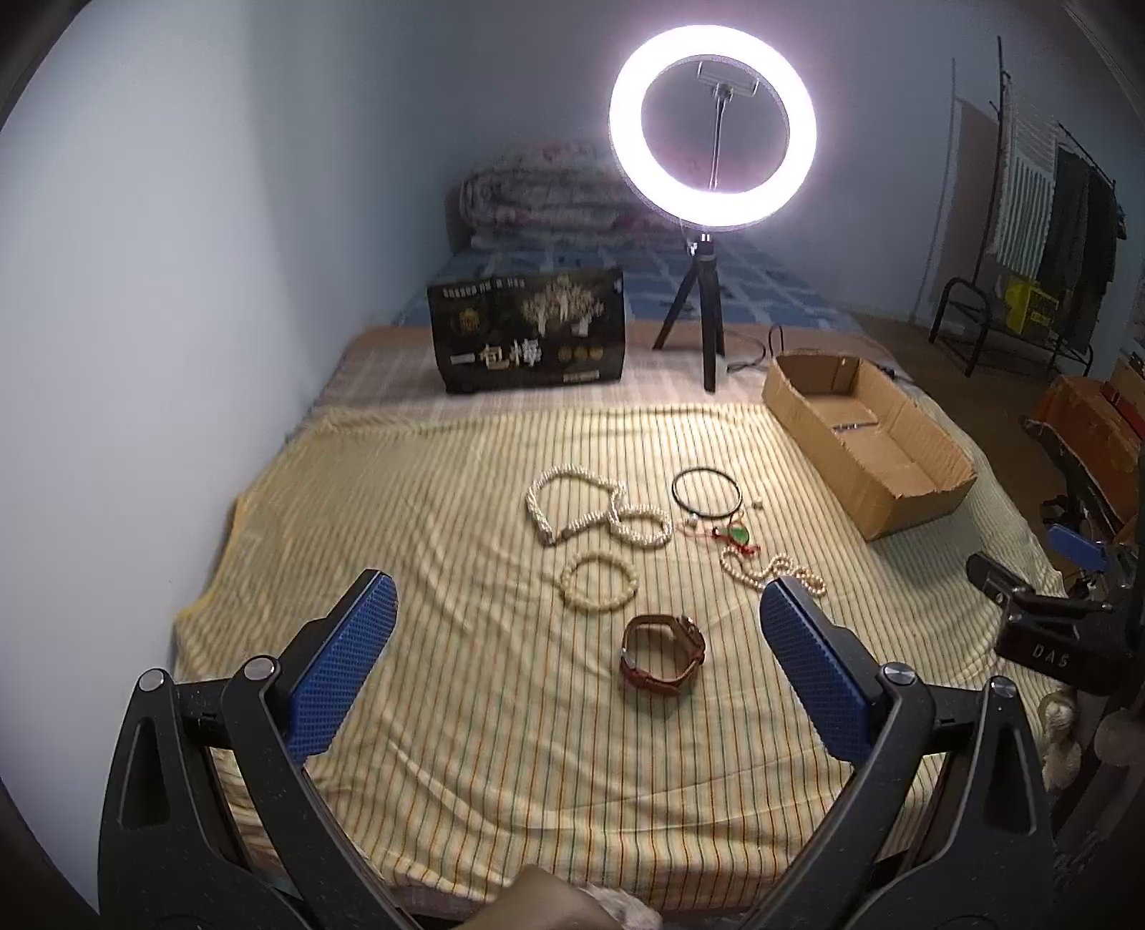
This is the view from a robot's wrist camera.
Q1. Which half, top or bottom, does the cardboard box at (x=892, y=466) occupy after the frame is given a three-quarter turn clockwise?
A1. top

Q2. Should someone behind the camera, looking the same way, grab the cardboard box at (x=892, y=466) with their left or right hand if they want to reach across their body?
A2. left

